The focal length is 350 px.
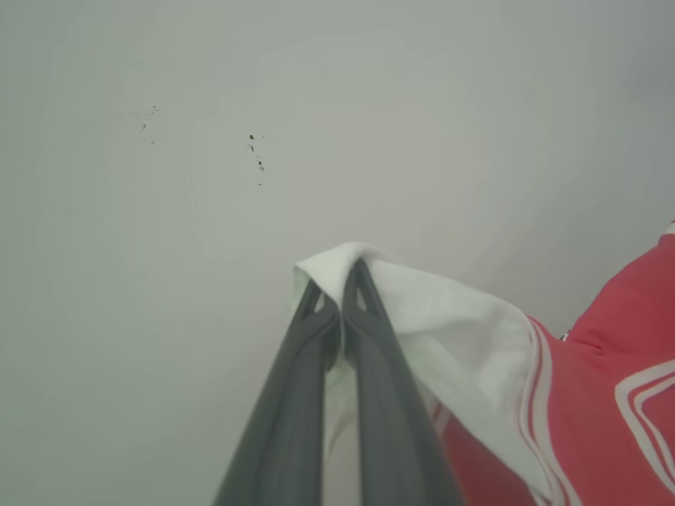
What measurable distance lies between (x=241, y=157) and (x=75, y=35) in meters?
0.19

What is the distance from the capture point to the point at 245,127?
0.38 m

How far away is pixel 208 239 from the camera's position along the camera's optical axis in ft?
1.25

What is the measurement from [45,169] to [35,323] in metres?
0.14

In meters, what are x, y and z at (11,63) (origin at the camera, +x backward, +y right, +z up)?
(-0.312, -0.307, 0.178)

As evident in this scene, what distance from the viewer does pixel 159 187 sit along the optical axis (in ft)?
1.18

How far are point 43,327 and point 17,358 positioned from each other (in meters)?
0.04

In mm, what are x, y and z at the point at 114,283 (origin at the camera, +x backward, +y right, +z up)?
(-330, -210, -29)

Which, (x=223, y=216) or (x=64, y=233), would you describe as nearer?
(x=64, y=233)

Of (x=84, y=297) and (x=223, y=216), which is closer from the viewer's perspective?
(x=84, y=297)

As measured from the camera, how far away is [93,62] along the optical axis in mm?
330

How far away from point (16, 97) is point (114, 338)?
9.72 inches

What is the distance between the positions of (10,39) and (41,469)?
41.4cm

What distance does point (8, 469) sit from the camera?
32.4cm

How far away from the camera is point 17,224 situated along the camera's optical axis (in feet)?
1.00

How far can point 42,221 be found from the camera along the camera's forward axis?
12.15 inches

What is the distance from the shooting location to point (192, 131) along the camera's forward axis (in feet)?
1.21

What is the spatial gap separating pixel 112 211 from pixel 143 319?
0.11m

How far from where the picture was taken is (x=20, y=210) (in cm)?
31.2

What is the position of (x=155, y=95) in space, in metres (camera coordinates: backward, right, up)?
(-0.350, -0.187, 0.162)
